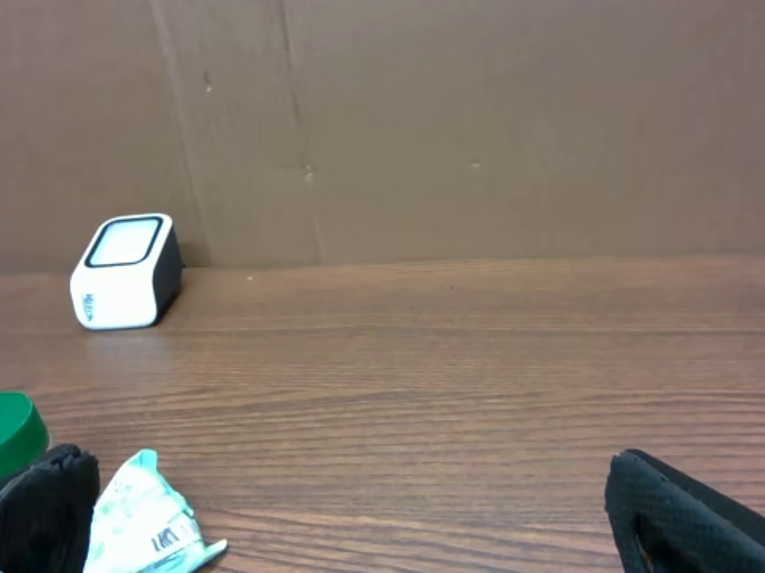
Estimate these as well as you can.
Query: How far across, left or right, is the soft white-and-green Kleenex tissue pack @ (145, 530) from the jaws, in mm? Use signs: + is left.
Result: +117
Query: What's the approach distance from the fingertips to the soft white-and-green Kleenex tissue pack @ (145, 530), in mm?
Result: 124
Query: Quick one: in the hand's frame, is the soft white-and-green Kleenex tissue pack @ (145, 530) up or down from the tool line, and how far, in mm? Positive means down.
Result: +165
